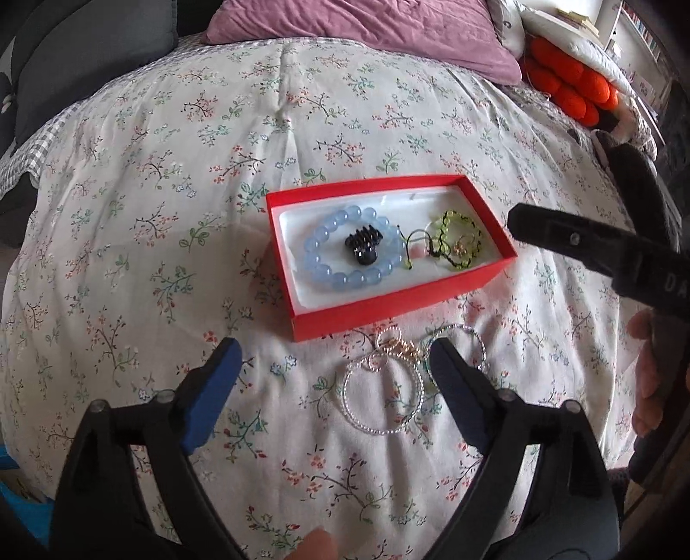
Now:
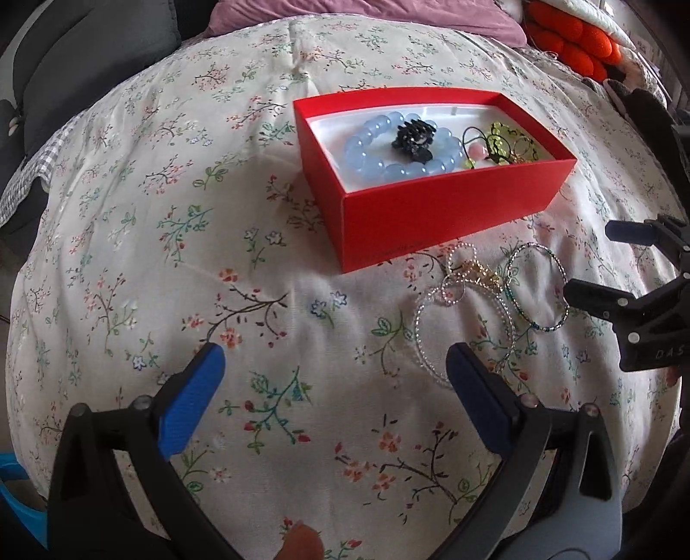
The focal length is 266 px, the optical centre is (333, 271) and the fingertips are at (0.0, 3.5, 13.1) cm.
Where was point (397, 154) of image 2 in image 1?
[347, 252]
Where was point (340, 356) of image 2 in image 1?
[288, 402]
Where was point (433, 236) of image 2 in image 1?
[367, 321]
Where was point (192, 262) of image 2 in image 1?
[181, 321]
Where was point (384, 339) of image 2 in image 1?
[321, 392]
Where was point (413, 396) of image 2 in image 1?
[337, 434]
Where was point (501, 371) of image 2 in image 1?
[406, 423]
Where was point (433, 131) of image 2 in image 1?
[380, 237]
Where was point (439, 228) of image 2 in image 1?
[374, 314]
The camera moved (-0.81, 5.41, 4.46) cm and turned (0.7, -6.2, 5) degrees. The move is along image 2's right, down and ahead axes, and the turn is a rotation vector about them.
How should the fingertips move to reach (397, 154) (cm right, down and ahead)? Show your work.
Same point in image 1: (347, 252)
Lens distortion: too large to triangulate
Estimated depth ≈ 13.3 cm
Right of the camera ≈ 3.5 cm
Down from the camera ≈ -6.4 cm
From the fingertips = (right, down, depth) - fingertips = (3.5, -6.4, 13.3) - (0.0, 3.5, 13.1) = (3.5, -9.9, 0.2) cm
If I closed now, would that point be between the fingertips? no
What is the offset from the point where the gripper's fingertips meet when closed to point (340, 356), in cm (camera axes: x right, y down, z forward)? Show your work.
Same point in image 1: (288, 402)
Lens distortion: too large to triangulate
Estimated depth ≈ 12.1 cm
Right of the camera = (x - centre x) * depth / focal length = (340 - 333) * 12.1 / 266 = 0.3 cm
Down from the camera = (y - centre y) * depth / focal length = (356 - 271) * 12.1 / 266 = 3.9 cm
From the fingertips = (right, down, depth) - fingertips = (0.3, 3.9, 12.1) - (0.0, 3.5, 13.1) = (0.3, 0.4, -1.0) cm
If I closed now, would that point be between the fingertips? yes
